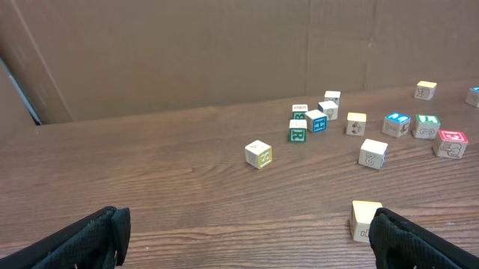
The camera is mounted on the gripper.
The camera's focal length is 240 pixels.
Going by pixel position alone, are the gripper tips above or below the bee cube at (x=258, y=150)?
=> Below.
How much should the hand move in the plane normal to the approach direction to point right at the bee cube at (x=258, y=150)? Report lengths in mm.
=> Right 28 mm; down 115 mm.
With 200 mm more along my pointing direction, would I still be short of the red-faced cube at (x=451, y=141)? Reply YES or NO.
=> YES.
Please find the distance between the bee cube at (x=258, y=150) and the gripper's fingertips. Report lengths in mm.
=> 283 mm.
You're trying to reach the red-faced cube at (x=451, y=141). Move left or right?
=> Right.
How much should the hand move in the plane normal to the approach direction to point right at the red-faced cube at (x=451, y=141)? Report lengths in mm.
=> Right 306 mm; down 90 mm.
